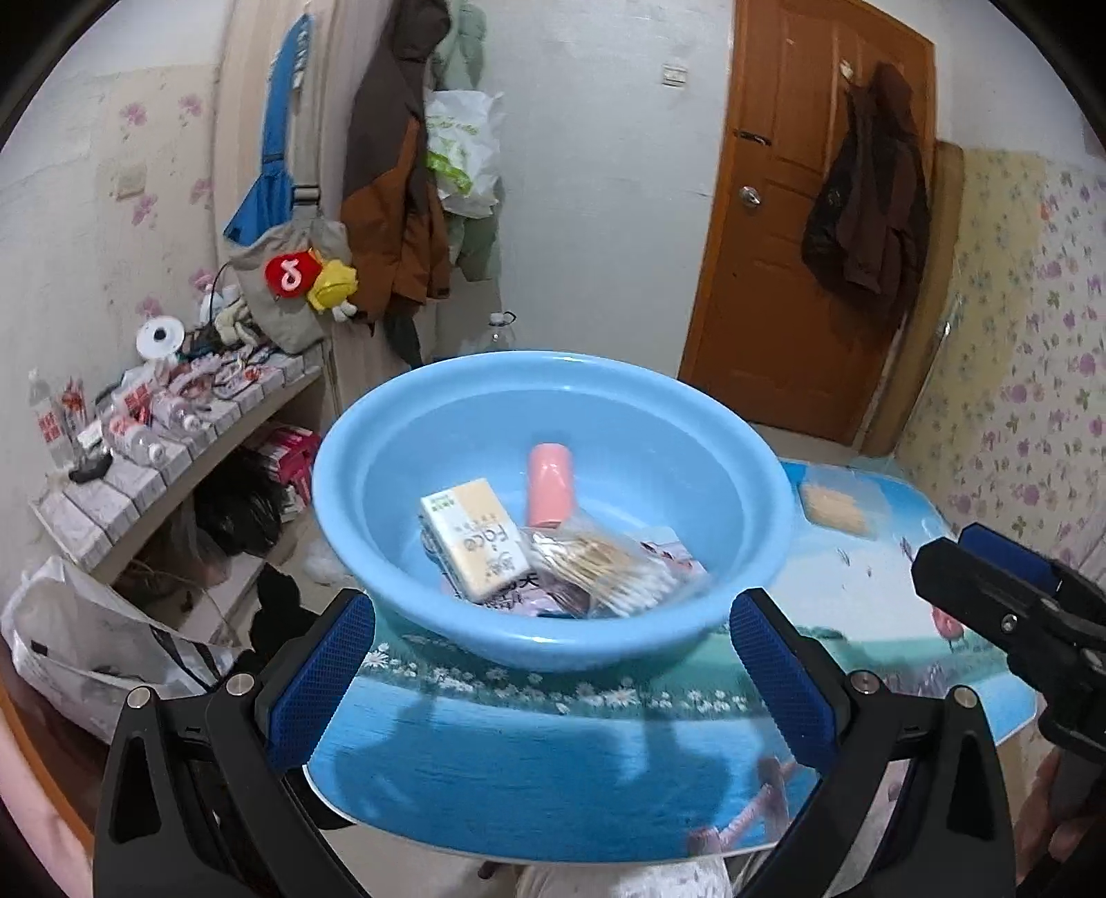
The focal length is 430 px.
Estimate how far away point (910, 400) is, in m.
1.195
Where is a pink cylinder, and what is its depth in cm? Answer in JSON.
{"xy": [551, 490], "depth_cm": 29.1}
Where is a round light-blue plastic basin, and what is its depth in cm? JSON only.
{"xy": [662, 456], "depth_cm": 30.7}
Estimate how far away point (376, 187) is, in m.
0.729
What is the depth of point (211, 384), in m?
0.671
